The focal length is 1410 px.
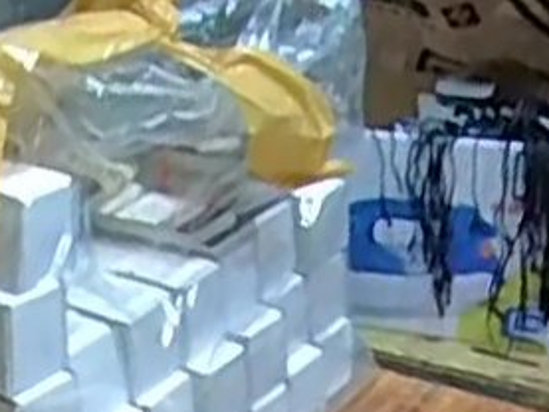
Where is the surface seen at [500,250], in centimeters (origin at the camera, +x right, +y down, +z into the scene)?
(13.6, 2.7, 84.1)

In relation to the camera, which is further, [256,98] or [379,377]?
[379,377]

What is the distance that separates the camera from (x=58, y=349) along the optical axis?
625 mm

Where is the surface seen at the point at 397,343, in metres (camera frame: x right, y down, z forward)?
(0.078, 0.088, 0.890)

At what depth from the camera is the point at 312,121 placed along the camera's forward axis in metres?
0.700

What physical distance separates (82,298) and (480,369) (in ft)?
0.980

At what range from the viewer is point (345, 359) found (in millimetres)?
840

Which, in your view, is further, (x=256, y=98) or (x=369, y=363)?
(x=369, y=363)

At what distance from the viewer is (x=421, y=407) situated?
2.712 ft

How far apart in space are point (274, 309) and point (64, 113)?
0.206 meters

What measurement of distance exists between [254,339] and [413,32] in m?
0.273

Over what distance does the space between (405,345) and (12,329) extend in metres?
0.350

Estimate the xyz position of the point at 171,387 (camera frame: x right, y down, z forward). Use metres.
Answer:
(-0.051, 0.090, 0.693)

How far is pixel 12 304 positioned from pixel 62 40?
0.114 metres

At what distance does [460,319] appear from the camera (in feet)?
2.871

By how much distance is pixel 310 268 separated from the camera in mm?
800

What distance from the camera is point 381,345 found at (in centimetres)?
89.6

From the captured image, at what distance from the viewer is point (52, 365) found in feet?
2.040

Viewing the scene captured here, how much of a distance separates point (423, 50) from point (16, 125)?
0.409 metres

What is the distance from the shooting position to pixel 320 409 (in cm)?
81.3

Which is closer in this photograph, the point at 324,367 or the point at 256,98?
the point at 256,98
